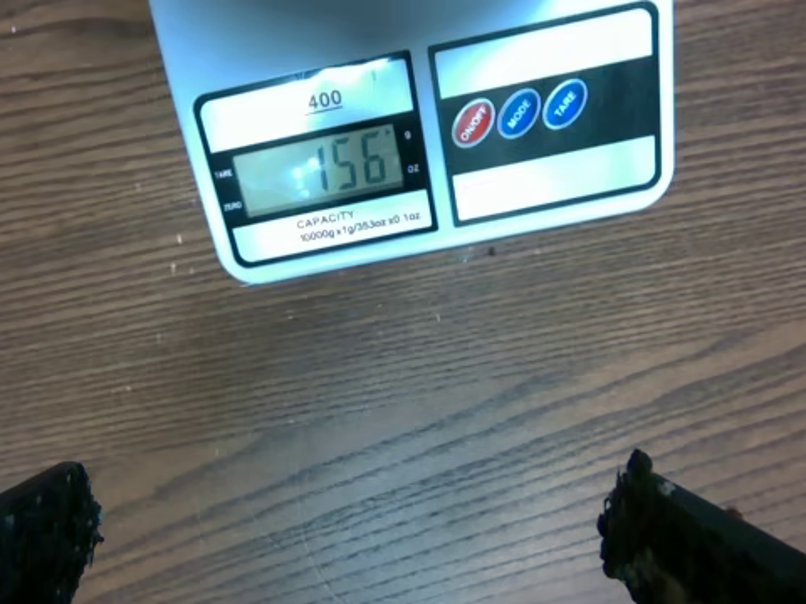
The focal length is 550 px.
what depth is the scale at (546,187) at
In centimetres, please. Number only.
Answer: 17.6
Which way should you move, and how far in each direction, so you point directly at the scale at (546,187) in centimetres?
Answer: right by 6.0 and up by 2.8
